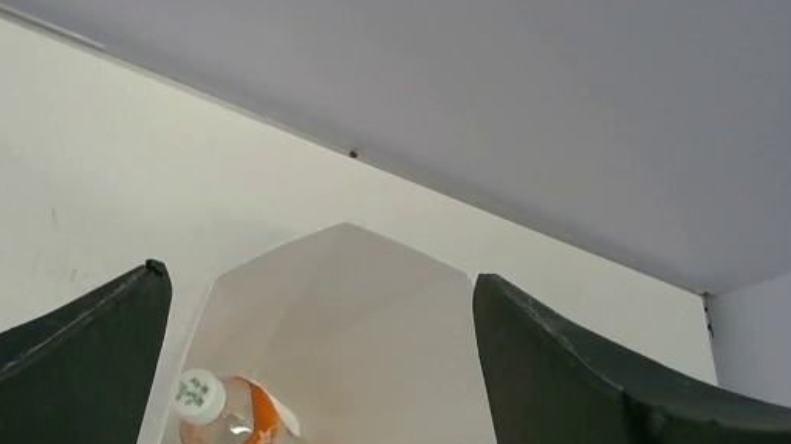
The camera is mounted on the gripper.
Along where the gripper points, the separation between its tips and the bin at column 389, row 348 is 12 centimetres.
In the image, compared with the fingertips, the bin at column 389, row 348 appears lower.
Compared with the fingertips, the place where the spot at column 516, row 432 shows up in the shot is lower.
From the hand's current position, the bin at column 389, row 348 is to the right.
